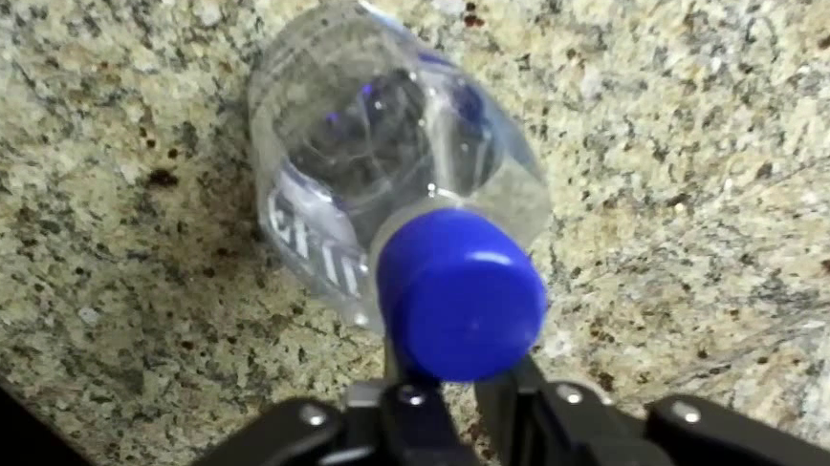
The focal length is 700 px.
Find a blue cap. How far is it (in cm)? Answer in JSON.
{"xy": [474, 319], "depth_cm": 12.4}
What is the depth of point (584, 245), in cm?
33.7
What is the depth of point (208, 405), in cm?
35.9
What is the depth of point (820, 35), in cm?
29.6
